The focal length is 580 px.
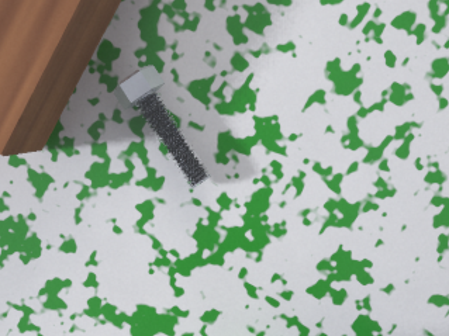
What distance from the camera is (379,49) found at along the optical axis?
0.439 feet

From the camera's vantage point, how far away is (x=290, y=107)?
135 millimetres

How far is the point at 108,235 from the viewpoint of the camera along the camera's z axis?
5.43 inches

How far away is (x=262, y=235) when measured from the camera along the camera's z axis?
0.138 m

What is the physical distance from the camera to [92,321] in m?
0.140

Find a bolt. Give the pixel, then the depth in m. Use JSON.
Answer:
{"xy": [159, 118], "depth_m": 0.129}

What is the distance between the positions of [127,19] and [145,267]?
5.8cm

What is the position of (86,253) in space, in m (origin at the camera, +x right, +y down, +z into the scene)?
(-0.033, 0.021, 0.138)

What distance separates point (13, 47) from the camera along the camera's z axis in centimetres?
11.1

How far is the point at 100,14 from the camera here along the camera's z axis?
12.4 cm

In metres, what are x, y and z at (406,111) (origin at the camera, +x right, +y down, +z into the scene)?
(0.041, -0.012, 0.135)

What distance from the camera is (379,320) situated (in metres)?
0.139
